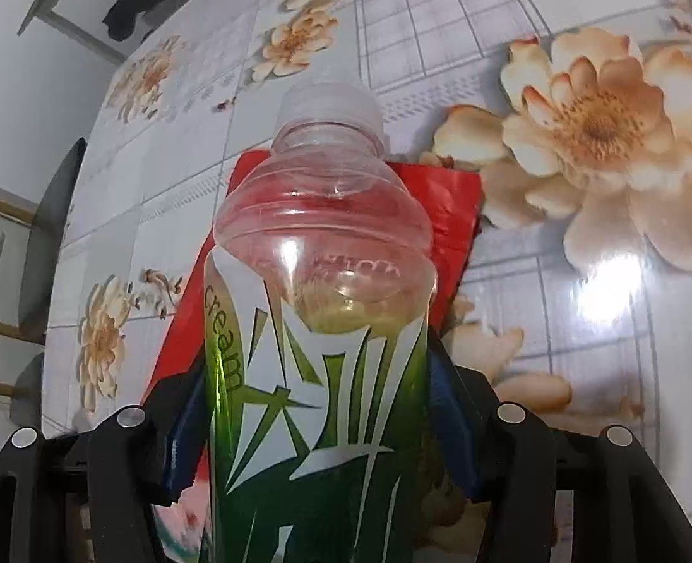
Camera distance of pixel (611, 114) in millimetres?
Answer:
approximately 114 mm
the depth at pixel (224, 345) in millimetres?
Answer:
approximately 91 mm
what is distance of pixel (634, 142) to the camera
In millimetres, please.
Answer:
approximately 108 mm
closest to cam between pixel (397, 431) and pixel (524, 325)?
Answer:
pixel (397, 431)
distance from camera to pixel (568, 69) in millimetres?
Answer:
approximately 127 mm
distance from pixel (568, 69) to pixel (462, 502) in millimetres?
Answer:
approximately 172 mm
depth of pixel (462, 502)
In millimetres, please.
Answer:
approximately 113 mm
